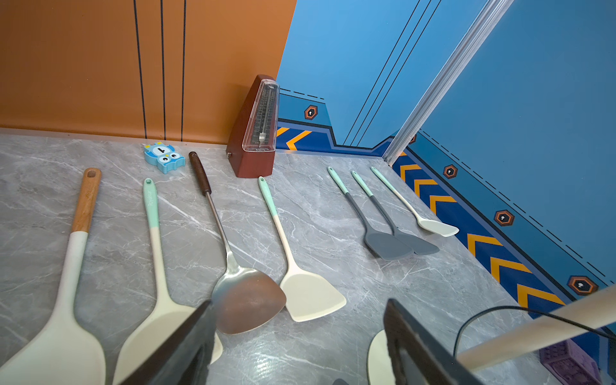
Wrist image vertical direction from the tool axis for the cream spatulas at <60, 346> = down
the cream spatulas at <60, 346> offset from the fingertips along pointing direction = 63 millimetres
L/R of the cream spatulas at <60, 346> w.r.t. gripper = left
